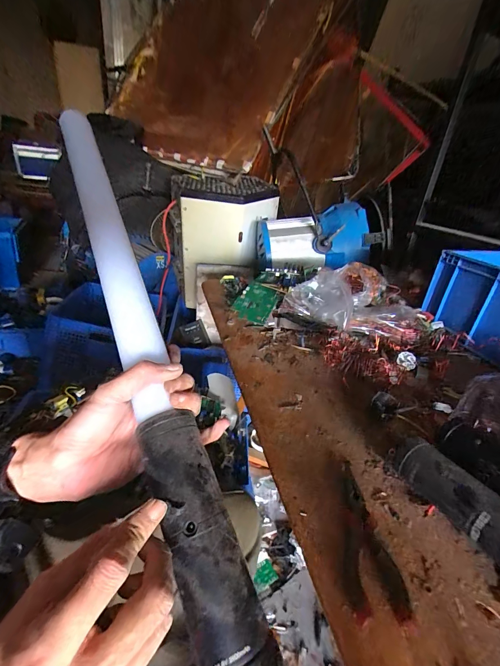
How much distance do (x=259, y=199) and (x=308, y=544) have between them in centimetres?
139.4

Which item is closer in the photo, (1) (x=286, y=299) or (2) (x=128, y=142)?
(1) (x=286, y=299)

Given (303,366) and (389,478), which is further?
(303,366)

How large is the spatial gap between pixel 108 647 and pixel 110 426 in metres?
0.132

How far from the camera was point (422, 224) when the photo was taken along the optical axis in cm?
125.8

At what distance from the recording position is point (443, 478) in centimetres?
33.4

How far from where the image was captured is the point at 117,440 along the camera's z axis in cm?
27.4

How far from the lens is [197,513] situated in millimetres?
220

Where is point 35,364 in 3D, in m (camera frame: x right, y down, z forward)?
(-1.085, 0.158, 1.580)

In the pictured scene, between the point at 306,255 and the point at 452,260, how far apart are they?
2.092 ft

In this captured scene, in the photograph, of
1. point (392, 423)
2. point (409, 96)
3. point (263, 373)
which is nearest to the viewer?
point (392, 423)

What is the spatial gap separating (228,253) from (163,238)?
20.72 inches

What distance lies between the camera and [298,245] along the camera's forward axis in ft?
4.202

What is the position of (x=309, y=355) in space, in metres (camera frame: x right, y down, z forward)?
(0.122, 0.045, 0.635)

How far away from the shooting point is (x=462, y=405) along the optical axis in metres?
0.488

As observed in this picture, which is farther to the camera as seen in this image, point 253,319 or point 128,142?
point 128,142

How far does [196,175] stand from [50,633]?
1847 millimetres

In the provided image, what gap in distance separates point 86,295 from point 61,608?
1840 mm

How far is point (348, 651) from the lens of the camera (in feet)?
0.818

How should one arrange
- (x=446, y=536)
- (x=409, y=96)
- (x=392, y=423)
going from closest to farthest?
1. (x=446, y=536)
2. (x=392, y=423)
3. (x=409, y=96)

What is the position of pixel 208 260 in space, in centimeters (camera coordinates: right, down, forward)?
(-20.8, -36.2, 155.1)

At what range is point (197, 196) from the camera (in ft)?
4.529

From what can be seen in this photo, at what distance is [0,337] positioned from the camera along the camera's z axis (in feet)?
5.001
